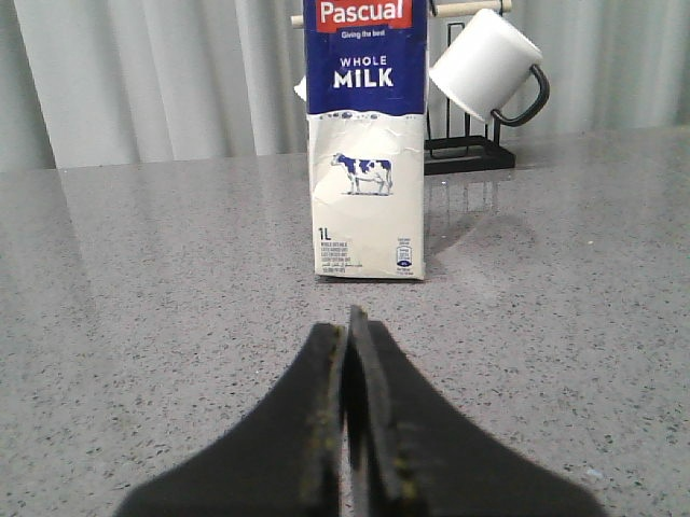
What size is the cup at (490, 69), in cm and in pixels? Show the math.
Physical size: about 11.4 cm
Opposite edges: (454, 40), (539, 109)
Size in pixels = sqrt((539 - 454)^2 + (109 - 40)^2) = 109 px
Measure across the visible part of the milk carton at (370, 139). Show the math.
Physical size: about 7.0 cm
Opposite edges: (308, 139), (423, 139)
Size in pixels = 423 - 308 = 115 px
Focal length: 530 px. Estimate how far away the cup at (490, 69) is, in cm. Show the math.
Distance from the camera = focal length * physical size / size in pixels = 530 * 11.4 / 109 = 55.4 cm
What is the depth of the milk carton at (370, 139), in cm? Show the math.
Distance from the camera = focal length * physical size / size in pixels = 530 * 7.0 / 115 = 32.3 cm
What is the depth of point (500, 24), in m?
0.535
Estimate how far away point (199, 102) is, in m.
0.741
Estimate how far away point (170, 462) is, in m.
0.222
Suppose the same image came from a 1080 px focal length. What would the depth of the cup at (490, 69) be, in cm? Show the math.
Distance from the camera = focal length * physical size / size in pixels = 1080 * 11.4 / 109 = 113.0 cm
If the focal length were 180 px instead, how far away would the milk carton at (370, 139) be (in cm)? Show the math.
Distance from the camera = focal length * physical size / size in pixels = 180 * 7.0 / 115 = 11.0 cm
